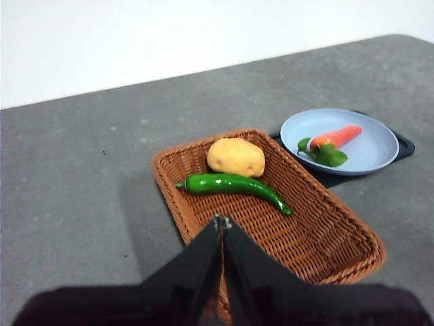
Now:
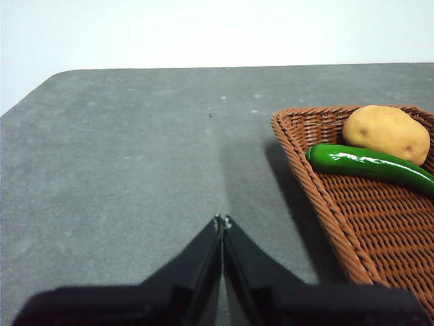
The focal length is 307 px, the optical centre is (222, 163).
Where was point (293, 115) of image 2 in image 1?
[169, 155]
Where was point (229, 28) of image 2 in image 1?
[104, 54]
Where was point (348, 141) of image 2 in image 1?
[212, 169]
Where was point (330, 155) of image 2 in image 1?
[200, 183]
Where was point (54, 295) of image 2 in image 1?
on the gripper
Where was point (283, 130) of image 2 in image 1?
[161, 175]
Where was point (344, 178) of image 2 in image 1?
[213, 196]
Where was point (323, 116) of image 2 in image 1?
[192, 150]
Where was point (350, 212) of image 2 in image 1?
hidden
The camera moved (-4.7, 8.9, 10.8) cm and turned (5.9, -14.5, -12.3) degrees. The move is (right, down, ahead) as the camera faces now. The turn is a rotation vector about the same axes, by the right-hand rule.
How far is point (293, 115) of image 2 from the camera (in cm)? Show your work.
Same point in image 1: (169, 155)
Lens distortion: small
Without the rotation = (169, 155) rotated by (-5.9, 14.5, 12.3) degrees = (246, 184)
Parallax in y = 184 - 115 = 69 px
Pixels from centre = 184 - 163 = 21 px
Depth = (focal length × move down - pixels from centre × move ahead) / parallax = (307 × 8.9 - 21 × 10.8) / 69 = (2732.3 - 226.8) / 69 = 2505.5 / 69 = 36.3 cm
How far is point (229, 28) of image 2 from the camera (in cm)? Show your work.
Same point in image 1: (104, 54)
Lens distortion: small
Without the rotation = (104, 54) rotated by (-5.9, 14.5, 12.3) degrees = (209, 80)
Parallax in y = 80 - 28 = 52 px
Pixels from centre = 80 - 163 = -83 px
Depth = (focal length × move down - pixels from centre × move ahead) / parallax = (307 × 8.9 - (-83) × 10.8) / 52 = (2732.3 - (-896.4)) / 52 = 3628.7 / 52 = 69.8 cm
